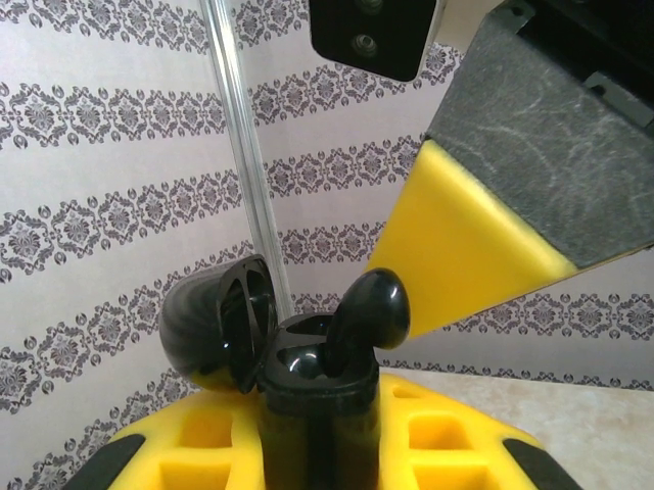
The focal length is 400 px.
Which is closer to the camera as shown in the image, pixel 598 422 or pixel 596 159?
pixel 596 159

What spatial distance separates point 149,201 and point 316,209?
0.287 metres

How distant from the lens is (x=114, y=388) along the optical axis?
519mm

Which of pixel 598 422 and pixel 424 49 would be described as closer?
pixel 424 49

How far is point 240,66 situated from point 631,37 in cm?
72.6

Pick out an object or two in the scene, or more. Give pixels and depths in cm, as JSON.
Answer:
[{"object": "black charging case", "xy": [306, 393], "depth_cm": 5.8}, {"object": "black earbud", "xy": [369, 311], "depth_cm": 7.2}]

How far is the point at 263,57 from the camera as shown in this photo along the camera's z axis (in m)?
0.695

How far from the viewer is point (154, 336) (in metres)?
0.578

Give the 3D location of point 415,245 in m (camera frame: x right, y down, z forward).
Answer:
(0.018, -0.001, 0.078)

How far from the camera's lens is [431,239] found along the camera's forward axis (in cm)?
7.6

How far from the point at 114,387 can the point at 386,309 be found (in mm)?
555

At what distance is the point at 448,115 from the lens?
75mm

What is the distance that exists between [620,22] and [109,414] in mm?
600

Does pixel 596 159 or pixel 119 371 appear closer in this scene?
pixel 596 159

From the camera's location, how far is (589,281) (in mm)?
569

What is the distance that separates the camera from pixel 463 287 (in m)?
0.074

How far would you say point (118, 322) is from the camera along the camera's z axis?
0.529 metres

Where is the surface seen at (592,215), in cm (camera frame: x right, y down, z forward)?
(4.6, -0.6, 6.8)
